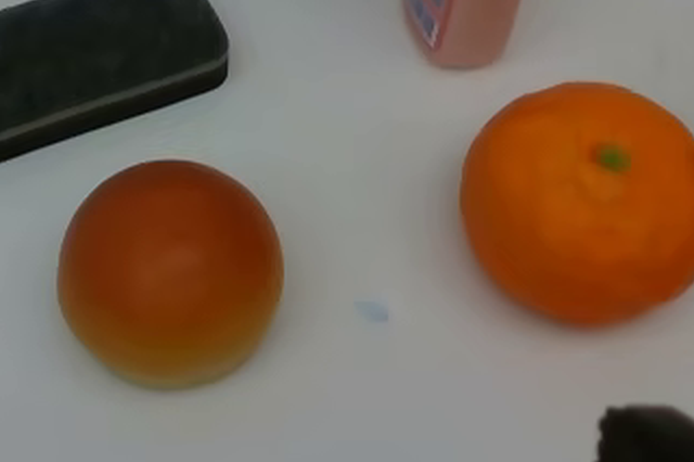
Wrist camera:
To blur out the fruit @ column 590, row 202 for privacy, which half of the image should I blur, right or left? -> right
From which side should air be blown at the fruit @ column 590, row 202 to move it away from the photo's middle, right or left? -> left
